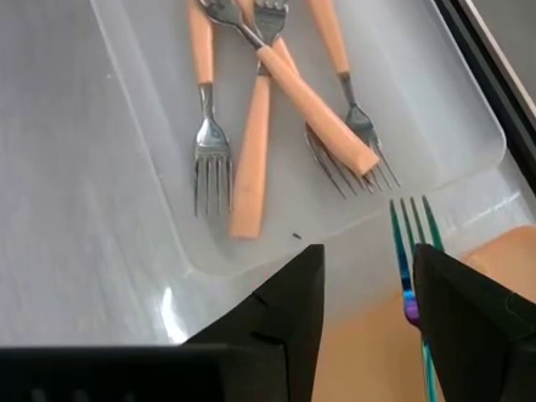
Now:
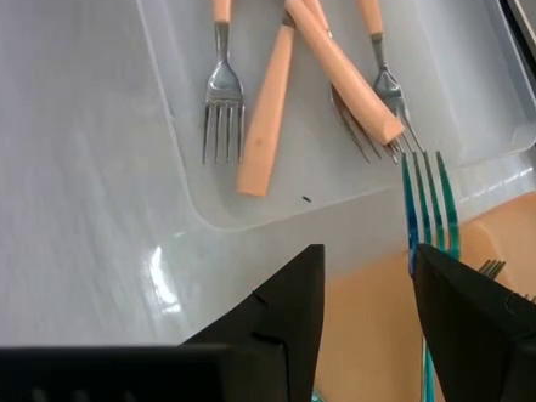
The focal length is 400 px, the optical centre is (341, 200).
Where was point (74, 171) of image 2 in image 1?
[81, 233]
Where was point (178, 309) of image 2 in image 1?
hidden
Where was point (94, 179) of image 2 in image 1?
[100, 238]
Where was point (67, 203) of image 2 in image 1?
[75, 264]
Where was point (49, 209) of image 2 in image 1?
[58, 271]
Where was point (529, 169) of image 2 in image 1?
[516, 193]
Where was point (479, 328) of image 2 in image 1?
on the gripper
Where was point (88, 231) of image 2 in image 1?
[95, 289]
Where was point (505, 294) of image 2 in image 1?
on the gripper
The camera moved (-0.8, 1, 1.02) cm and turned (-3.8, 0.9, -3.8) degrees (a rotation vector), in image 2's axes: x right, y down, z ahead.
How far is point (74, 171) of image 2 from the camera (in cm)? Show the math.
Same point in image 1: (81, 233)
Lens distortion: small
Without the rotation = (81, 233) rotated by (3.8, -0.9, 3.8) degrees = (72, 189)
Parallax in y = 189 - 171 = 18 px
Pixels from centre = 189 - 200 = -11 px
Depth = (focal length * move down - pixels from centre * move ahead) / parallax = (400 * 1 - (-11) * 1.02) / 18 = (400 - (-11.22)) / 18 = 411.22 / 18 = 22.8 cm
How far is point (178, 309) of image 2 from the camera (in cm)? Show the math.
Same point in image 1: hidden, so can't triangulate
Depth: about 23.0 cm
